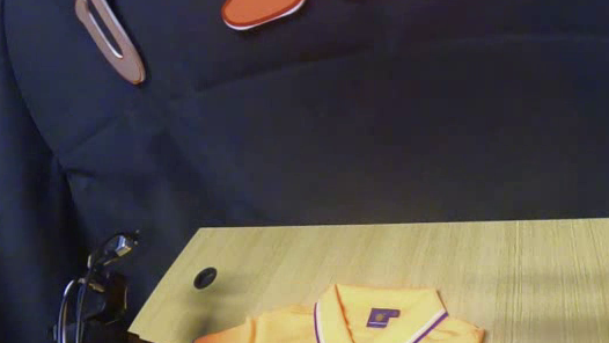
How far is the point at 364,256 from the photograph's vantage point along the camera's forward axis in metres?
0.526

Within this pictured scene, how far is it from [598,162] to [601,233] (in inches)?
4.69

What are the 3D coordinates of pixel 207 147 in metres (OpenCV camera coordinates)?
(-0.168, -0.049, 0.623)

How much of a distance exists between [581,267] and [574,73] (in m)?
0.262

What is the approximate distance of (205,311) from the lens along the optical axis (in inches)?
22.07

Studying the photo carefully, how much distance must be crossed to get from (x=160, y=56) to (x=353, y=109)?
323 millimetres

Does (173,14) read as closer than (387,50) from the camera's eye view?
No

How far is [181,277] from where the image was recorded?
67.8 cm

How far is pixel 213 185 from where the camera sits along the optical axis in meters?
0.686

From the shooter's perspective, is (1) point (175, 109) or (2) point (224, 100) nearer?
(2) point (224, 100)

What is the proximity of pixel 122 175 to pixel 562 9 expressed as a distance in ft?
2.794

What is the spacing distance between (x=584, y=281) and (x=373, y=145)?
0.326m

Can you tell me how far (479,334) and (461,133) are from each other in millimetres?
258

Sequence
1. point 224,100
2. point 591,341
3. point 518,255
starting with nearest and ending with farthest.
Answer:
point 591,341 → point 518,255 → point 224,100

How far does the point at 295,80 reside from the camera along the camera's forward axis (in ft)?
1.478

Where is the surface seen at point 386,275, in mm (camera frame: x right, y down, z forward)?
(107, 159, 476)

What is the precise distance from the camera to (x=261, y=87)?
0.483 m

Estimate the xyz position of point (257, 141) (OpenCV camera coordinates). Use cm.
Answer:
(-7.3, -5.1, 56.1)

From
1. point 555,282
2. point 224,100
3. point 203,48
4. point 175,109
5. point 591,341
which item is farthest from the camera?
point 175,109

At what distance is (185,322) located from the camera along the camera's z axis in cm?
55.4

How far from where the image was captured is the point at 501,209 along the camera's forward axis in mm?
452

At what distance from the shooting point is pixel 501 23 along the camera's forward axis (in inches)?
11.45

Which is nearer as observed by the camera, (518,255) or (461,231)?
(518,255)
